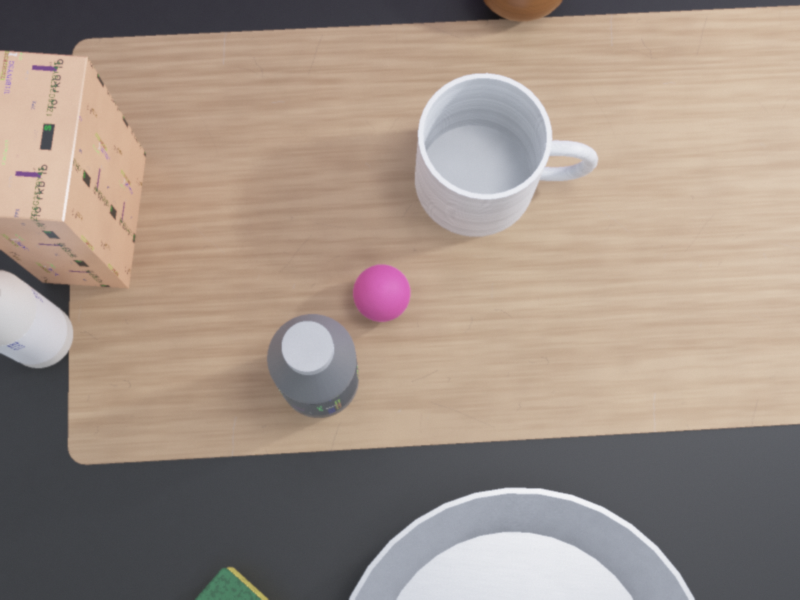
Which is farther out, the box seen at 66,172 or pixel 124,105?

pixel 124,105

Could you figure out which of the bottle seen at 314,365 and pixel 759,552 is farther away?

pixel 759,552

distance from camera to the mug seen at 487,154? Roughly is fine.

31 inches

